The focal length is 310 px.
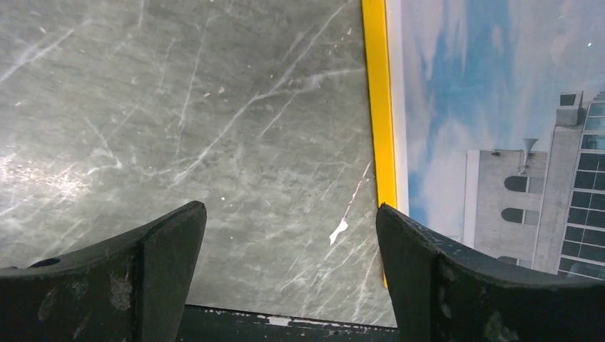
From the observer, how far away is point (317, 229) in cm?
36.3

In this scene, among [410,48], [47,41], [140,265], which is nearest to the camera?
[140,265]

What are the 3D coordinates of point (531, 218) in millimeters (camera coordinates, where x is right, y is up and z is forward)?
(224, -44, 298)

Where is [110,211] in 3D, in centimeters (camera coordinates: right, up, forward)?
(-16.2, -3.2, 25.8)

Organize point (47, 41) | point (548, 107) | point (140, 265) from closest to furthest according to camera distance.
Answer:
point (140, 265)
point (47, 41)
point (548, 107)

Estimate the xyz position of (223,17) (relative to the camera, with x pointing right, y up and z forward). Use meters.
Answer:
(-0.065, 0.131, 0.257)

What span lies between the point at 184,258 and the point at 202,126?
0.17m

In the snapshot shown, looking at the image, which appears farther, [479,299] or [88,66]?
[88,66]

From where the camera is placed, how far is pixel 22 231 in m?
0.23

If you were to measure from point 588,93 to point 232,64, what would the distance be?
0.29m

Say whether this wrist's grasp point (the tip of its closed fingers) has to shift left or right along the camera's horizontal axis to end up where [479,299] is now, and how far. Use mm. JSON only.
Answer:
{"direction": "right", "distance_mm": 42}

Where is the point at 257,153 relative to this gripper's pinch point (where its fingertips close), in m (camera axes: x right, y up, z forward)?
(-0.038, 0.037, 0.154)

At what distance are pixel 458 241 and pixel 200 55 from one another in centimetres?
33.1

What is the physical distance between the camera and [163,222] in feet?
0.36

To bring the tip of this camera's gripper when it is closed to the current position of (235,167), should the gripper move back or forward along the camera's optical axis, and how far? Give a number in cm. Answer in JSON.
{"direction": "forward", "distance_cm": 14.8}

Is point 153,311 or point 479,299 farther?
point 153,311

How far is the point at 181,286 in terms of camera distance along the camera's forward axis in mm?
121

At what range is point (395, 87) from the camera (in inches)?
12.75

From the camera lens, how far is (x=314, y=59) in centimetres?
30.3

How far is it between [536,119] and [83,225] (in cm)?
39.6

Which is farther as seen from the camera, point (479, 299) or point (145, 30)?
point (145, 30)

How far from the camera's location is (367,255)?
41.2cm

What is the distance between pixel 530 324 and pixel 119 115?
0.27m

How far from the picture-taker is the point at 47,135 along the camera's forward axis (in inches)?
8.86

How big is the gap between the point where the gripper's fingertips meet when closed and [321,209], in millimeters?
211

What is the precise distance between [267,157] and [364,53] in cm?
15.1

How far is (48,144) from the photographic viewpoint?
0.23 meters
